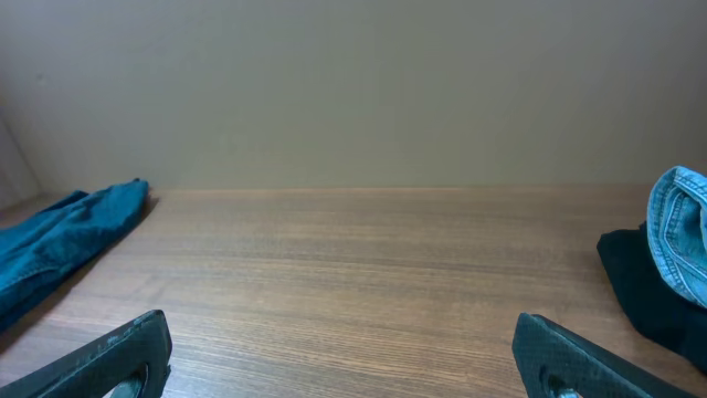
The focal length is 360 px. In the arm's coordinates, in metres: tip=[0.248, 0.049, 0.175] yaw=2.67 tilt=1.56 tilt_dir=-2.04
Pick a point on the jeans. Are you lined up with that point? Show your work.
Jeans: at (679, 233)
Where the gripper would land, going straight down: below the picture
Offset right in the picture ~ 0.256 m
Offset up in the picture ~ 0.180 m
Picture right, in the arm's axes = (cos(yaw), sin(yaw)) = (cos(2.67), sin(2.67)) = (-0.891, 0.454)
Picture up, in the arm's axes = (-sin(yaw), cos(yaw)) = (-0.454, -0.891)
Move = offset right * picture right + offset up * picture up = 0.256 * (-0.891, 0.454) + 0.180 * (-0.454, -0.891) = (-0.310, -0.044) m
New position = tip + move = (0.248, 0.049) + (-0.310, -0.044) = (-0.062, 0.005) m
Distance to move = sqrt((-0.310)**2 + (-0.044)**2) = 0.313 m
Lined up (within 0.02 m)? 0.313 >= 0.02, so no
